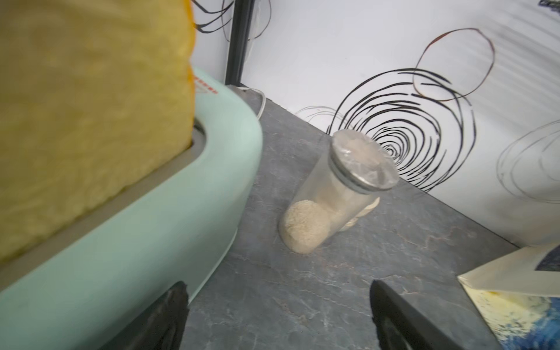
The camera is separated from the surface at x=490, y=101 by 0.379m.
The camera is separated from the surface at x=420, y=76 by 0.397m.
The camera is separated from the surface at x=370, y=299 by 0.095m.
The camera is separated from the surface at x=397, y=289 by 0.289m.
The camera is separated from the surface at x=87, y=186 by 0.062m.
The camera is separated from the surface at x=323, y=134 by 0.477m.
